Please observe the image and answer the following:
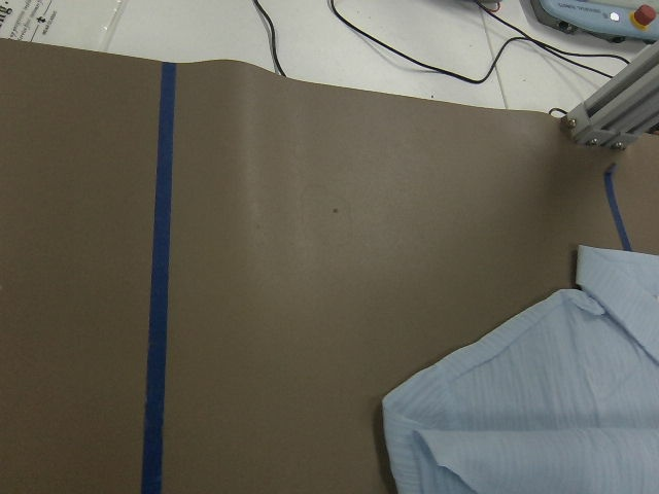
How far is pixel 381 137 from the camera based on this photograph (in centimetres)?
39.1

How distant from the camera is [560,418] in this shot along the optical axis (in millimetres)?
342

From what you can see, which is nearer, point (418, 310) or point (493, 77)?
point (418, 310)

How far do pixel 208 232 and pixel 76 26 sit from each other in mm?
305

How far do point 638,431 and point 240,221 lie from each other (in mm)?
334

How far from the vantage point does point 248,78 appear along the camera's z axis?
372 mm

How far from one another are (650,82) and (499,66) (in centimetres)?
27.8

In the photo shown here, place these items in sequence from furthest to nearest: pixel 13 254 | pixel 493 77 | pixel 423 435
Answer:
pixel 493 77 → pixel 423 435 → pixel 13 254

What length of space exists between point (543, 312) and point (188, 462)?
0.904ft

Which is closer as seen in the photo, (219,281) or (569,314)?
(219,281)

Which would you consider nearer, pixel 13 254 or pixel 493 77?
pixel 13 254

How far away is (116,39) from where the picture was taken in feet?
1.556

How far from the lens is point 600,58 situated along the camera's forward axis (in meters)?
0.715

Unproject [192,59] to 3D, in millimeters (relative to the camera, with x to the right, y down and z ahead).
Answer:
(-142, -196, 493)

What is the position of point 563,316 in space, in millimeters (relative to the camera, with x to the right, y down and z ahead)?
(184, 53, 377)

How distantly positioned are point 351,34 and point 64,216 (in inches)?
16.42

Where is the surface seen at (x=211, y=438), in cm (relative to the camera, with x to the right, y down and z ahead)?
(-6.7, 10.7, 27.1)

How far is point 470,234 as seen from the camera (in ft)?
1.248

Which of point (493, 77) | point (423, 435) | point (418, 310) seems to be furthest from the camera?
point (493, 77)

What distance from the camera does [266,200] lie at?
33.8cm

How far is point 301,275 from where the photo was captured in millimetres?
325

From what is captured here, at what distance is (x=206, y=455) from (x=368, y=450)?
97 mm

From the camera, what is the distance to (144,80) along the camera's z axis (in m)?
0.345
